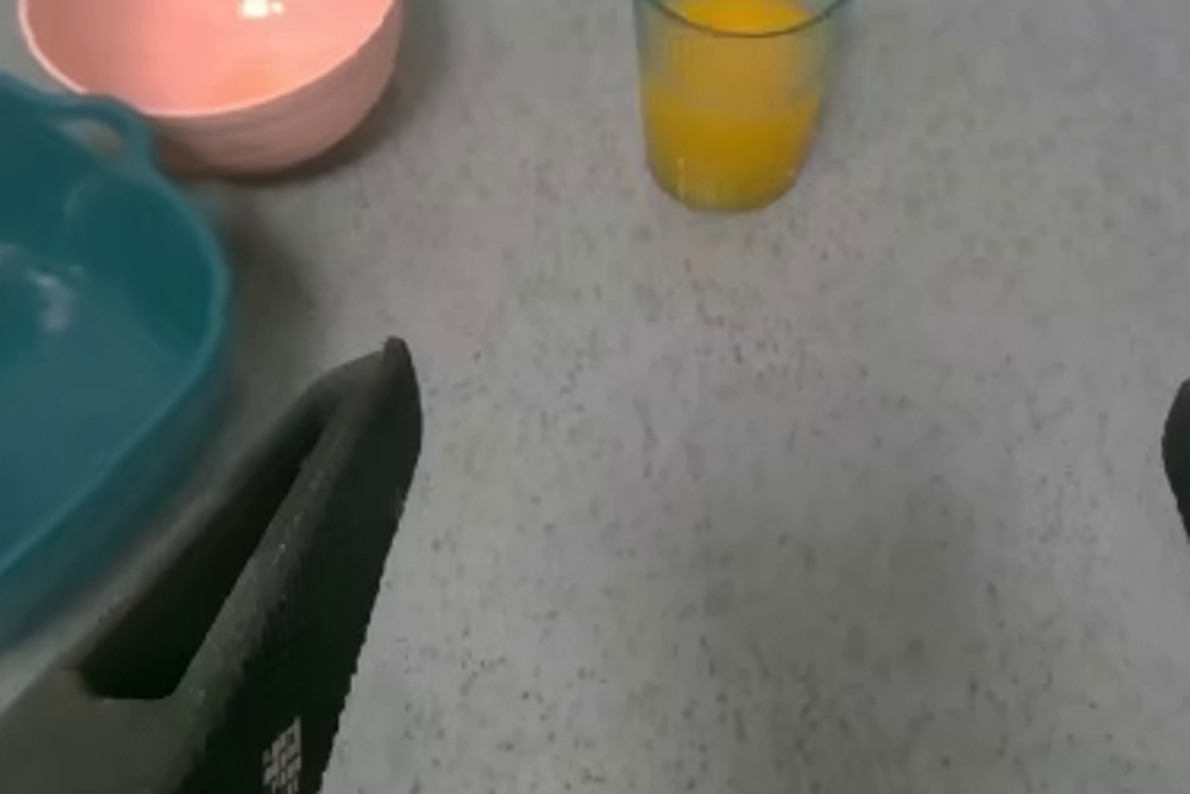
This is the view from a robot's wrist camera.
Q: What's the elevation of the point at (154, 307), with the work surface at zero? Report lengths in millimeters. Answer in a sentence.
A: The point at (154, 307) is 22 mm above the work surface.
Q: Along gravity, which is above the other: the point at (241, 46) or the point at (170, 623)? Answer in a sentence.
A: Of the point at (241, 46) and the point at (170, 623), the point at (170, 623) is higher.
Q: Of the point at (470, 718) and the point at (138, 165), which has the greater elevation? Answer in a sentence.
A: Of the point at (470, 718) and the point at (138, 165), the point at (138, 165) is higher.
